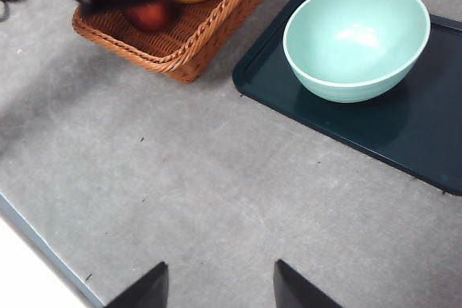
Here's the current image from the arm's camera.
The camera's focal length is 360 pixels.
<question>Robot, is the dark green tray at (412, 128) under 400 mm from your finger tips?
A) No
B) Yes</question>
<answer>B</answer>
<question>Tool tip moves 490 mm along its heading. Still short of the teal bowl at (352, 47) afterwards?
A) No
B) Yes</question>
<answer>A</answer>
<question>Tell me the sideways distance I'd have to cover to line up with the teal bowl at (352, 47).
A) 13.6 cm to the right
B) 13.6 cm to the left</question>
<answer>A</answer>
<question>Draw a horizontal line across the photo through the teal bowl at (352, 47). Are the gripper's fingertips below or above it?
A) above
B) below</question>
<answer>B</answer>
